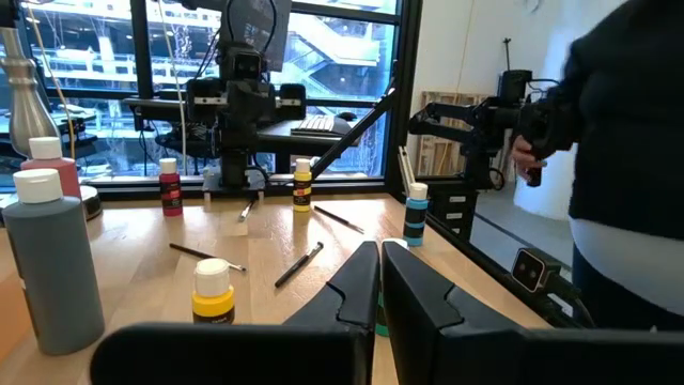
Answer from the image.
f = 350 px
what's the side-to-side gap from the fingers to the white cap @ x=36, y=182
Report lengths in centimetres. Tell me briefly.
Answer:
Just about 25.3 cm left.
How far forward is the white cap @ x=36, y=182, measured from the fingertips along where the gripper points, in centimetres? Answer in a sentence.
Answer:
The white cap @ x=36, y=182 is 15.9 cm ahead.
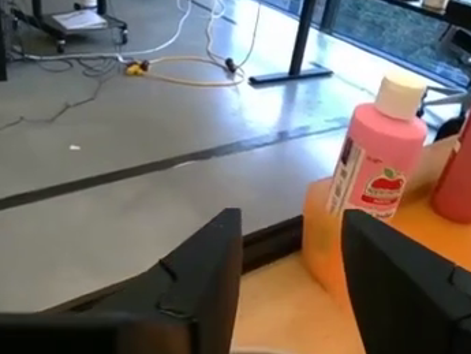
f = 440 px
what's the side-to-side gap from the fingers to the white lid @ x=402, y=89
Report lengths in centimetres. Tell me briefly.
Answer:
Just about 8.3 cm right.
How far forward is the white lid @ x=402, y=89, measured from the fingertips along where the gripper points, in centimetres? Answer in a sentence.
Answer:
The white lid @ x=402, y=89 is 17.2 cm ahead.
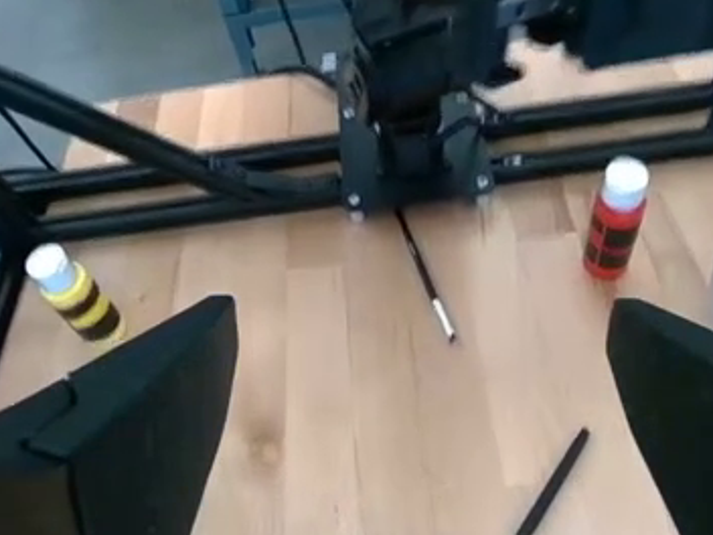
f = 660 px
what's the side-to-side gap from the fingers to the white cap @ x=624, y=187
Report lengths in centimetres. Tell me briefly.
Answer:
Just about 15.6 cm right.
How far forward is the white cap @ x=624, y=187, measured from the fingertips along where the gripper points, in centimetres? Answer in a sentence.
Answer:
The white cap @ x=624, y=187 is 31.0 cm ahead.
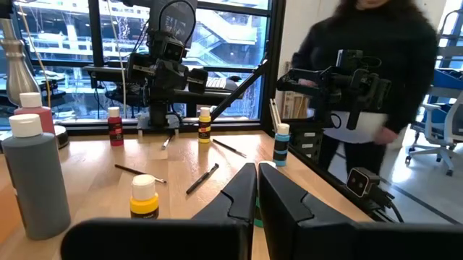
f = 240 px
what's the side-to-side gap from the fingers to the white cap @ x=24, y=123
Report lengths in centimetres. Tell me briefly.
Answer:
Just about 25.3 cm left.
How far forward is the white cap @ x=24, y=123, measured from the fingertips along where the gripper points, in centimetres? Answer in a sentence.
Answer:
The white cap @ x=24, y=123 is 15.9 cm ahead.
